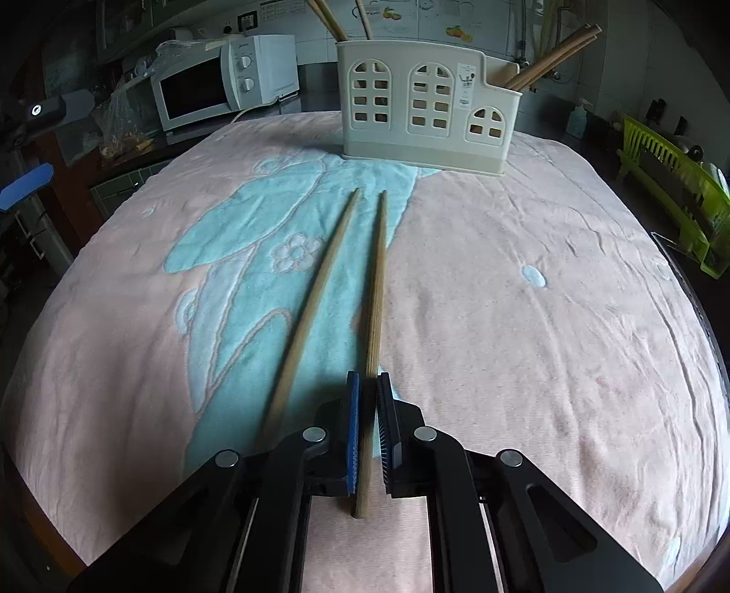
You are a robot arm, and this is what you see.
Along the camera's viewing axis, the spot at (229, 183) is 0.268 metres out.
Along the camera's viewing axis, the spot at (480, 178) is 0.265 metres out.
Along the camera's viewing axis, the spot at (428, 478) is 0.066 metres out.
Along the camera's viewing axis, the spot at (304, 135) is 0.362 metres out.
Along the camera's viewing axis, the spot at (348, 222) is 0.209 metres out.
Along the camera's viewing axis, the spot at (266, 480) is 0.058 metres out.
